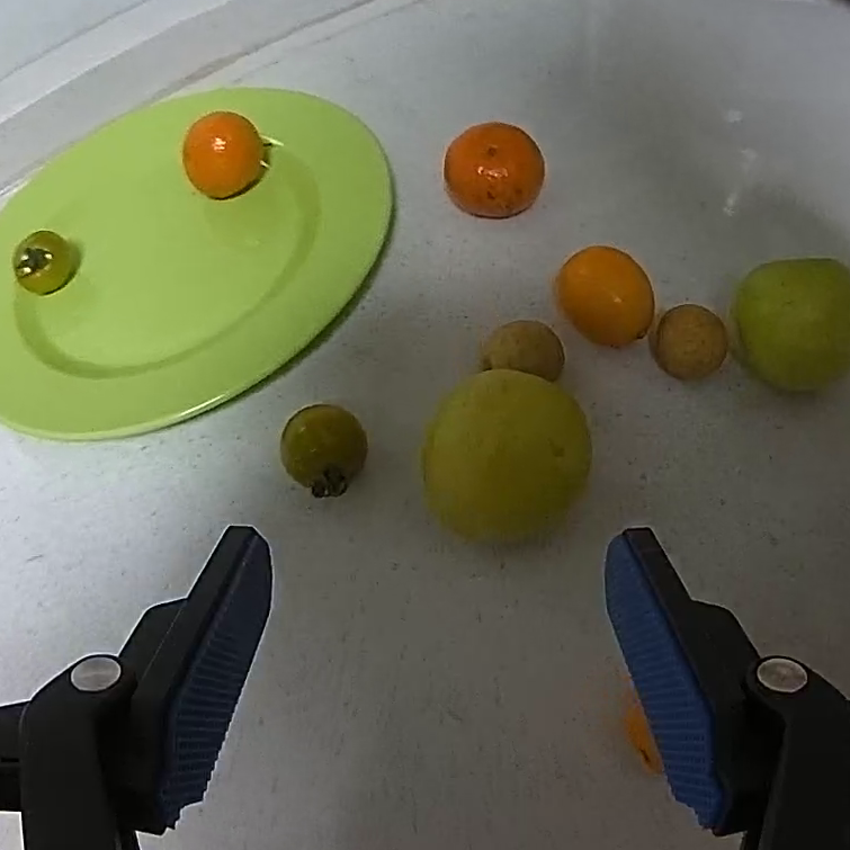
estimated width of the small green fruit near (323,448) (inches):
1
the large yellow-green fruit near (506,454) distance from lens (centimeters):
18
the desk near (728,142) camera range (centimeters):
33
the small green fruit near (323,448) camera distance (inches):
8
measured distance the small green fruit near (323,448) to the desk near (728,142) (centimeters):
26
